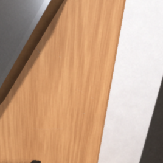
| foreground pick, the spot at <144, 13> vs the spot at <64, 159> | the spot at <64, 159> |
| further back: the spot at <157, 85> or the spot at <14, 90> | the spot at <157, 85> |
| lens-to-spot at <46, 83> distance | 0.177 meters |
